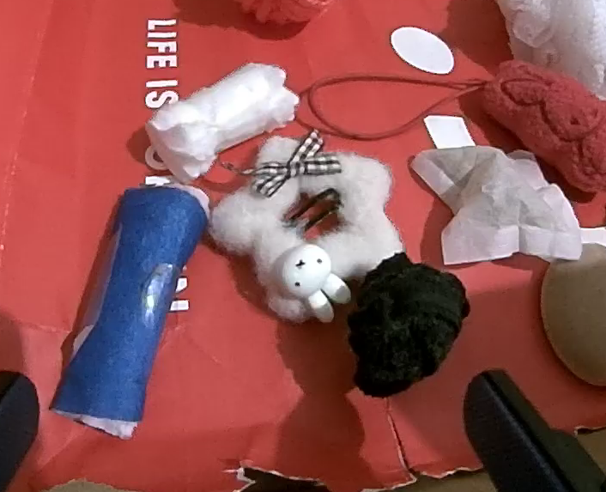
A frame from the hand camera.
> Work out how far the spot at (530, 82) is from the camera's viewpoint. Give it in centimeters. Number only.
19.4
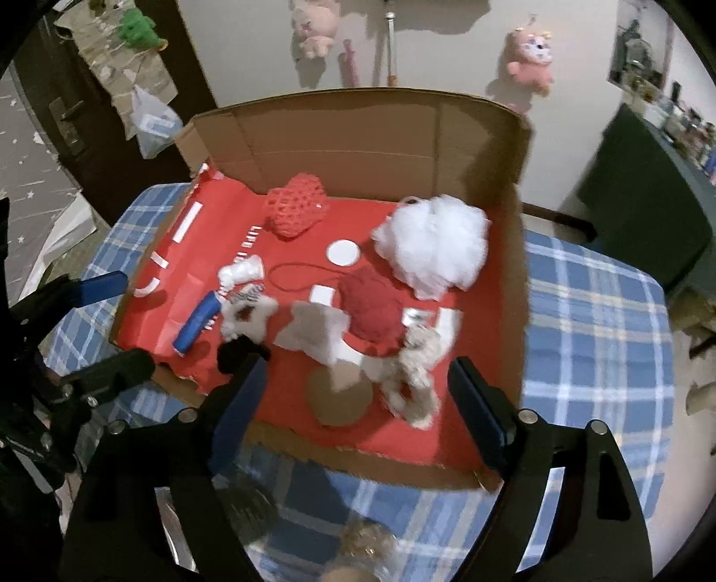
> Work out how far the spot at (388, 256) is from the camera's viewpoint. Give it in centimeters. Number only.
23.4
